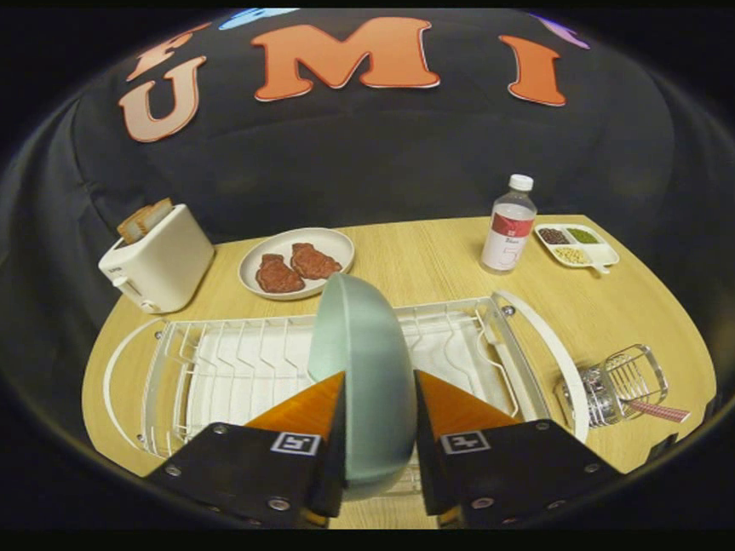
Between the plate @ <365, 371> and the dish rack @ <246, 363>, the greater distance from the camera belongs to the dish rack.
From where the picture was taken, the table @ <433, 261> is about 444 mm away.
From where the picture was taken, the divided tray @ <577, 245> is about 411 mm away.
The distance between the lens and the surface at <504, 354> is 262 mm.
